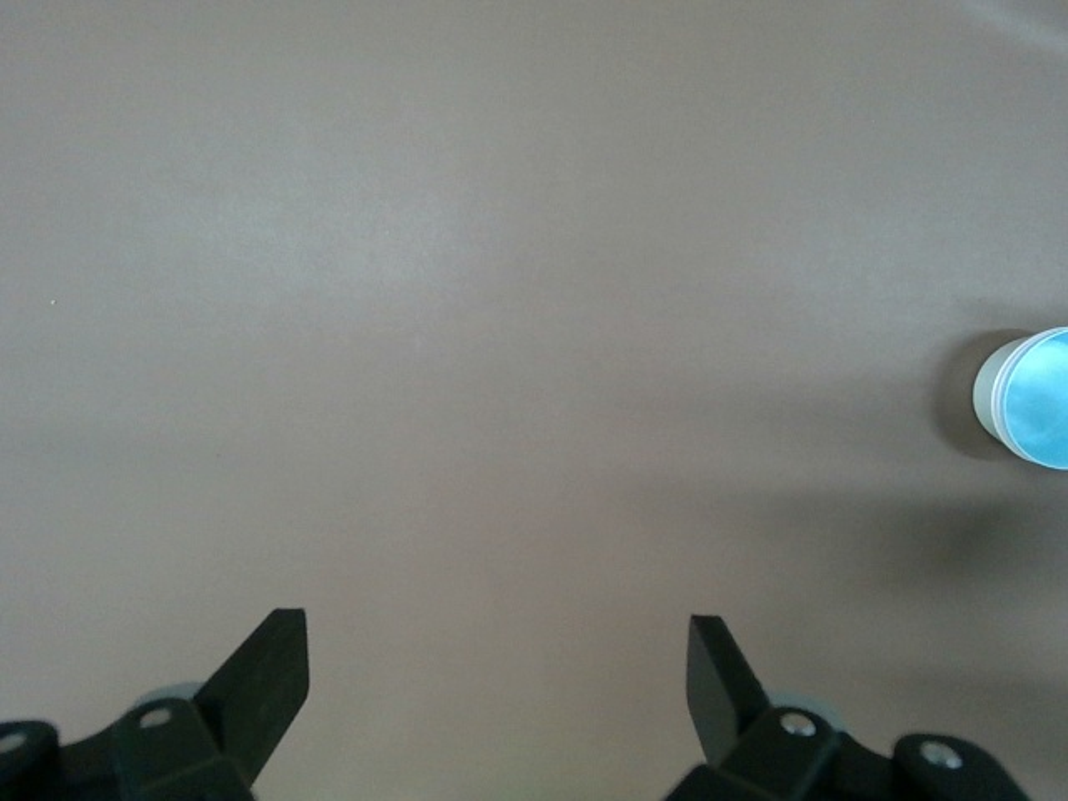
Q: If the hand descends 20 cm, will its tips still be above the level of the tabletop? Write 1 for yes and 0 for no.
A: 1
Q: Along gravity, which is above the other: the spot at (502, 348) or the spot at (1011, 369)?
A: the spot at (1011, 369)
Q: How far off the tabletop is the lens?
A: about 60 cm
